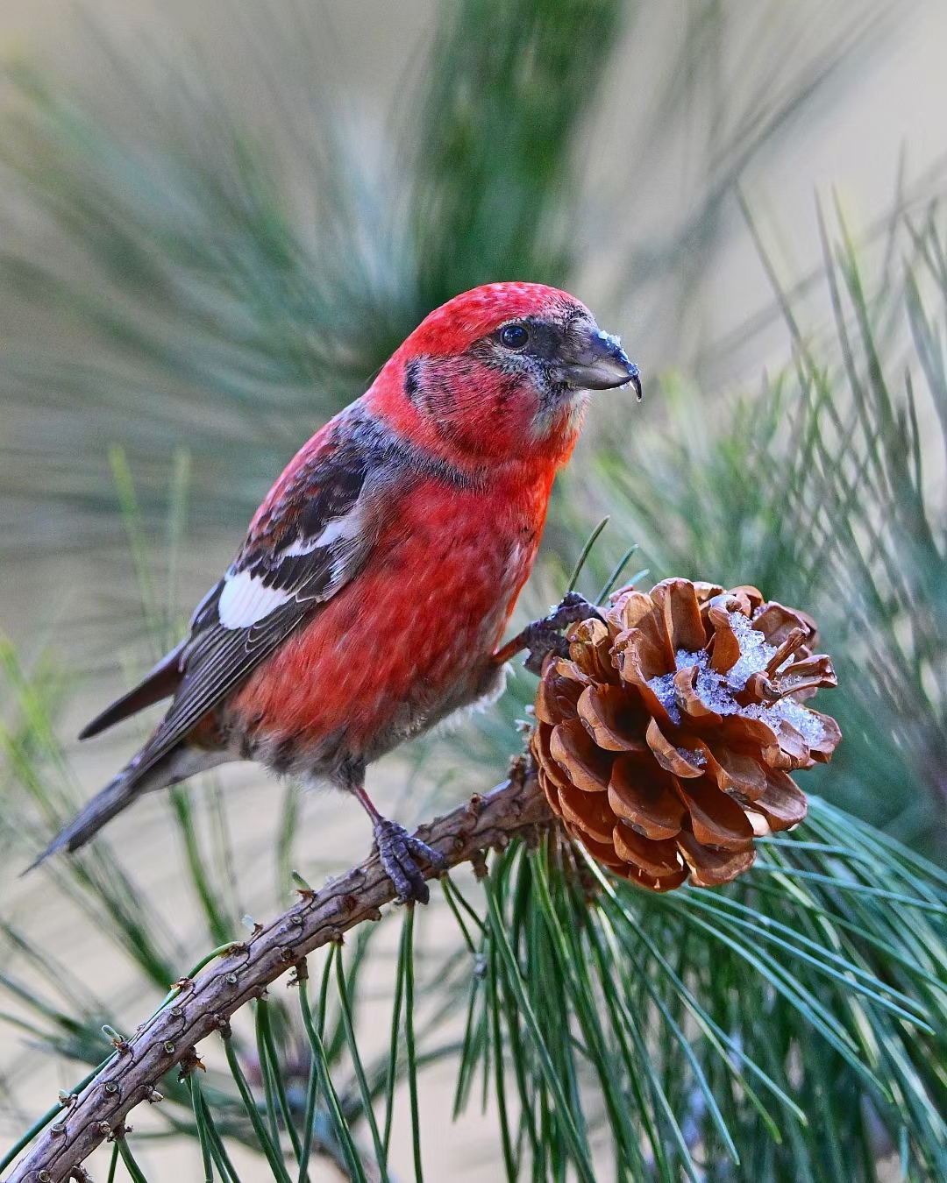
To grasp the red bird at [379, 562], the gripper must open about 58 millimeters.
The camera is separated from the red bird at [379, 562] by 369 millimeters.
